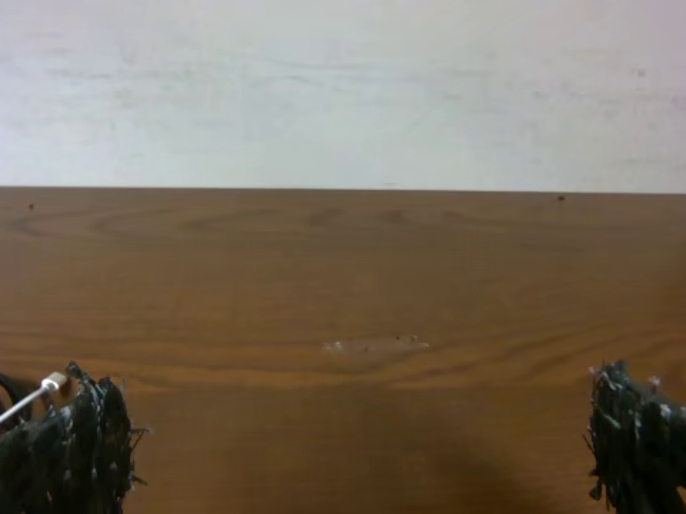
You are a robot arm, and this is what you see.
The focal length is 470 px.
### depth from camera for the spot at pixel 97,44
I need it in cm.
51.6

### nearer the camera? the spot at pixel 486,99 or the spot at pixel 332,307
spot at pixel 332,307

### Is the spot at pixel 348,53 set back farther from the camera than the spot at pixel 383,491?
yes

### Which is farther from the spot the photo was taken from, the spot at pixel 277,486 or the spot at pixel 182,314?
spot at pixel 182,314

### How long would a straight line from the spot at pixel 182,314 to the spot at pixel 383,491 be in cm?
21.8

